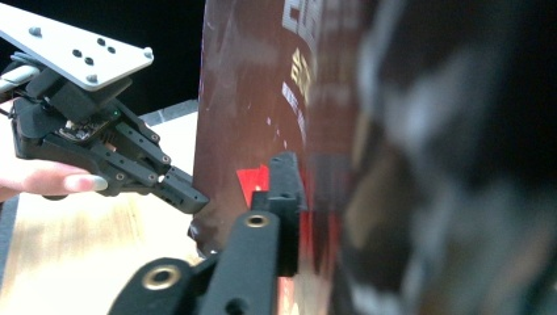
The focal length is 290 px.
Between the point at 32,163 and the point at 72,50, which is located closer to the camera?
the point at 72,50

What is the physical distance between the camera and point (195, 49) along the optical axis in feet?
4.381

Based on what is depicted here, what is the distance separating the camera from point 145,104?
54.44 inches

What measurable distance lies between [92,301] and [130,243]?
2.24 inches

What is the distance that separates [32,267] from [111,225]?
7.3cm

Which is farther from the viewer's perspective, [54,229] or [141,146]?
[54,229]

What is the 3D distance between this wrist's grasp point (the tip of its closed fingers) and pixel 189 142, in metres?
0.319

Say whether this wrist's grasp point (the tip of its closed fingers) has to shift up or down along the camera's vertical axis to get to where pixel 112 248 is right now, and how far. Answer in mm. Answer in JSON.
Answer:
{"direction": "down", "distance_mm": 84}

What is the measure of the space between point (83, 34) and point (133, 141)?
3.11 inches

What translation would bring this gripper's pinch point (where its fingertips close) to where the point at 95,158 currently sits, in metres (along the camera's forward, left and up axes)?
(0.078, 0.131, 0.006)

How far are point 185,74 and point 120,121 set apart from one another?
1275 millimetres

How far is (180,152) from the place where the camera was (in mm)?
386

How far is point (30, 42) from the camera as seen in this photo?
145mm

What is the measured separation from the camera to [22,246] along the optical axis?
0.291 metres

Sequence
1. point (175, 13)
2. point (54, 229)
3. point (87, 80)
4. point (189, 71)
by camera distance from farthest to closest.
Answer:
point (189, 71) → point (175, 13) → point (54, 229) → point (87, 80)

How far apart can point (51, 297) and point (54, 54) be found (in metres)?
0.218

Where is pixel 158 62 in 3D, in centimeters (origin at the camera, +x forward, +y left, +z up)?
(128.4, 54.0, 43.0)

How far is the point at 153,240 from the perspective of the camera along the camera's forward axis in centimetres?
28.4

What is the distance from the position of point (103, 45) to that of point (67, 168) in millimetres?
82

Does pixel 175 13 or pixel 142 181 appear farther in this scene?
pixel 175 13

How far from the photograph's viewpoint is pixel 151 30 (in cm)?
118.4

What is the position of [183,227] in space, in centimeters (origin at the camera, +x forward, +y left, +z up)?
(29.3, 9.7, -7.3)

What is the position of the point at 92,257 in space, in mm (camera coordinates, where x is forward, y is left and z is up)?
(275, 180, -98)

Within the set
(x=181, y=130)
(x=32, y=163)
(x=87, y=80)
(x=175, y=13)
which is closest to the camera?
(x=87, y=80)

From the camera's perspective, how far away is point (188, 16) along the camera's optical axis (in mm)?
1224

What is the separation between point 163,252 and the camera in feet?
0.894
